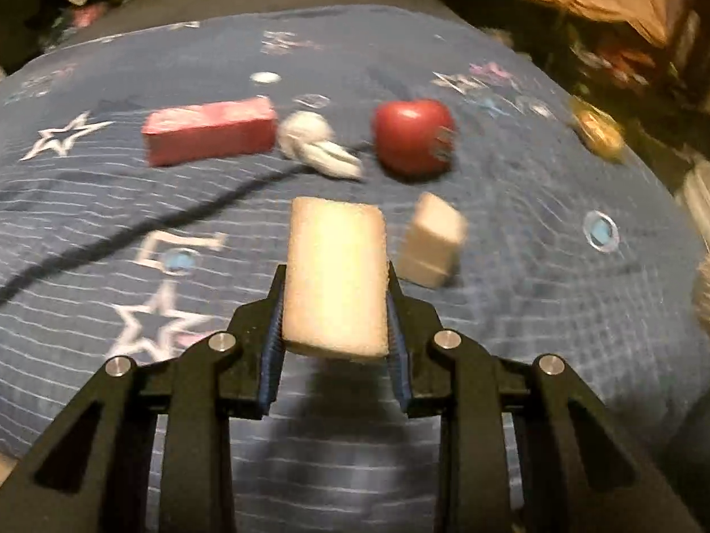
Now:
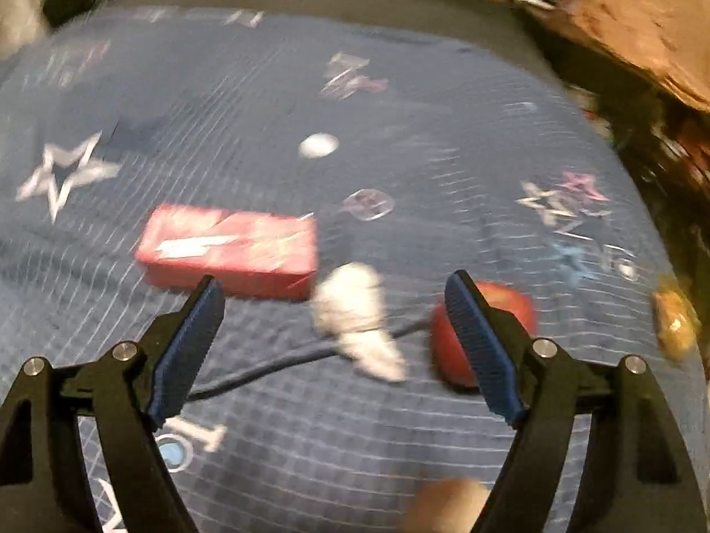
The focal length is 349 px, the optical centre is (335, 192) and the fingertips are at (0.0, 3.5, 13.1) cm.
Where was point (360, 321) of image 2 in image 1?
[316, 135]
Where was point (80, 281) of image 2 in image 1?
[98, 176]
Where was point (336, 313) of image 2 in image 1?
[297, 136]
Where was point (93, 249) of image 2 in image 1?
[106, 156]
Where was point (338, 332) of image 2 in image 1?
[301, 147]
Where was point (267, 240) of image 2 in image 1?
[238, 109]
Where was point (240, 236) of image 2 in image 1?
[218, 110]
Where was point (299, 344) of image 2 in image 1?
[274, 166]
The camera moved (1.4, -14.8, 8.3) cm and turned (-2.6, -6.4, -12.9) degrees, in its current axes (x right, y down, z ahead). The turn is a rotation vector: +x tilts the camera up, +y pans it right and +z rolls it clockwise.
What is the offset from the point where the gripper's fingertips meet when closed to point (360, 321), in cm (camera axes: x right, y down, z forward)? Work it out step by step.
In image 1: (316, 135)
Lens distortion: small
With the camera's turn undone = (316, 135) rotated by (2.6, 6.4, 12.9) degrees = (370, 120)
Shift in y = 120 - 321 = -201 px
Pixels from centre = 120 - 192 = -72 px
Depth = (focal length * move down - pixels from centre * move ahead) / shift = (349 * (-14.8) - (-72) * 8.3) / (-201) = (-5165.2 - (-597.6)) / (-201) = -4567.6 / (-201) = 22.7 cm
Right of the camera ≈ 1.7 cm
Down from the camera ≈ 8.8 cm
From the fingertips = (right, down, depth) - fingertips = (1.7, 8.8, 22.7) - (0.0, 3.5, 13.1) = (1.7, 5.3, 9.6) cm
Would closing now pinch that exact spot? no
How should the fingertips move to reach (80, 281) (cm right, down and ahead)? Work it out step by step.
In image 1: (98, 176)
Lens distortion: too large to triangulate
Estimated depth ≈ 22.7 cm
Right of the camera ≈ -21.4 cm
Down from the camera ≈ 7.5 cm
From the fingertips = (right, down, depth) - fingertips = (-21.4, 7.5, 22.7) - (0.0, 3.5, 13.1) = (-21.4, 4.0, 9.6) cm
Would closing now pinch that exact spot? no
